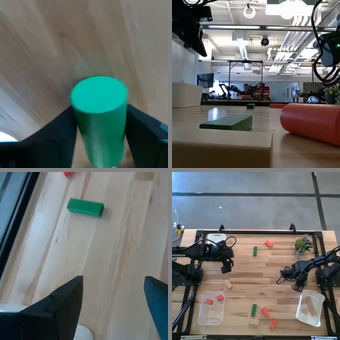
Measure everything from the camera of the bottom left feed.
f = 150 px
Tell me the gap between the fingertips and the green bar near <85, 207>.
23.3 centimeters

